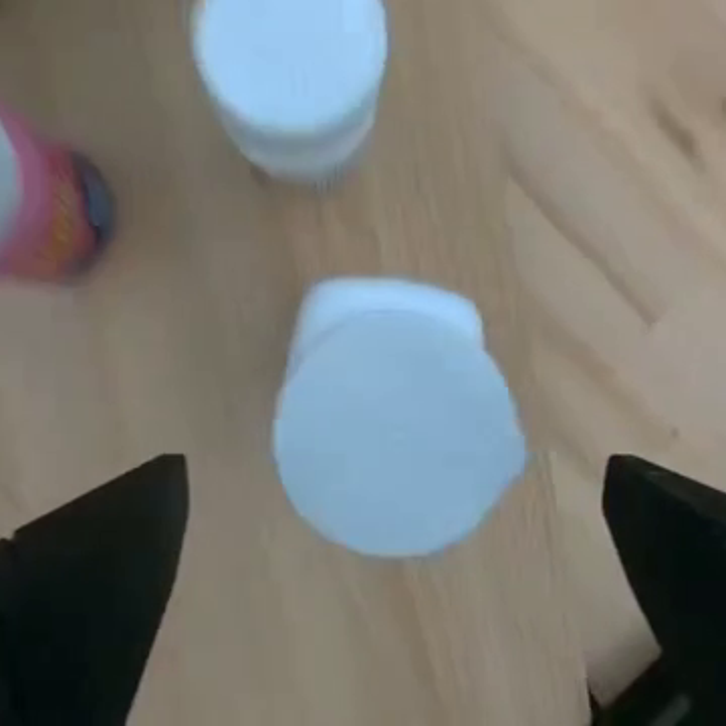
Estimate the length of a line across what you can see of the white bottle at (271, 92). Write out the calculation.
Physical size ≈ 2.9 cm
Edges: (210, 92), (378, 92)
Apparent size = 378 - 210 = 168 px
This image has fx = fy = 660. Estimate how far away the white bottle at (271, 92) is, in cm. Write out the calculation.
Depth = focal length · physical size / apparent size = 660 · 2.9 / 168 = 11.4 cm
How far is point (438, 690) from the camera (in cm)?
19.7
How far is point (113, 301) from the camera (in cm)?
18.2
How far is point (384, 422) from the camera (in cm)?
10.3
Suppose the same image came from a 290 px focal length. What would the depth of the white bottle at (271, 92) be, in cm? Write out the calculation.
Depth = focal length · physical size / apparent size = 290 · 2.9 / 168 = 5.0 cm
